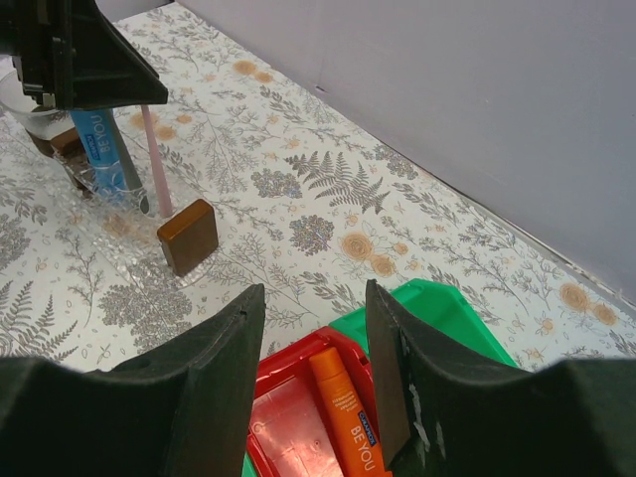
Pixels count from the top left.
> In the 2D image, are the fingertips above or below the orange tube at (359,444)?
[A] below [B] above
B
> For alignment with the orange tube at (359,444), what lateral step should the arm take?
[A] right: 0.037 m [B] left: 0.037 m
A
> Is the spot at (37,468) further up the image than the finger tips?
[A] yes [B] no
B
